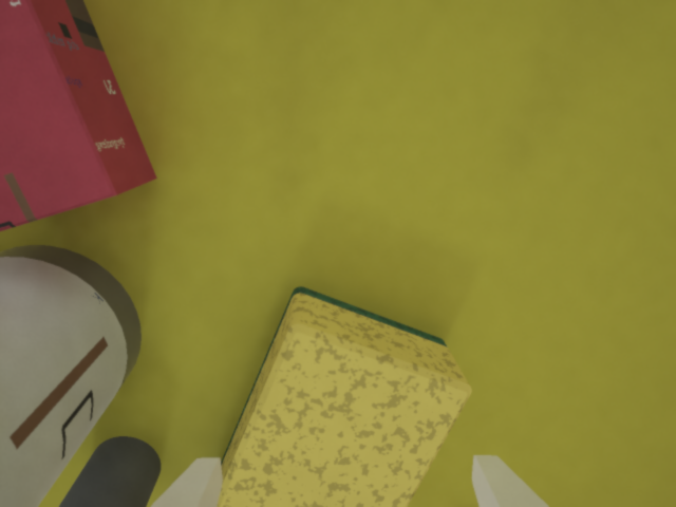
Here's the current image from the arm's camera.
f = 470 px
[request] the sponge @ (341, 411) or point (40, 25) nearer to camera
Answer in a sentence.
[reply] Comparing the sponge @ (341, 411) with point (40, 25), the nearer to the camera is point (40, 25).
[request] Can you tell me whether point (104, 171) or point (648, 353) is closer to the camera? Answer in a sentence.
[reply] Of point (104, 171) and point (648, 353), the one in front from the camera's view is point (104, 171).
[request] Quick check: how far is the box @ (60, 115) from the sponge @ (341, 411)? Answer in a sentence.
[reply] The real-world distance between the box @ (60, 115) and the sponge @ (341, 411) is approximately 11.9 centimetres.
[request] what is distance of the box @ (60, 115) to the camera
Answer in a sentence.
[reply] In camera coordinates, the box @ (60, 115) has a depth of 12.2 centimetres.
[request] between point (152, 500) and point (98, 113) which is further from camera
Answer in a sentence.
[reply] Of point (152, 500) and point (98, 113), the camera is farther from point (152, 500).
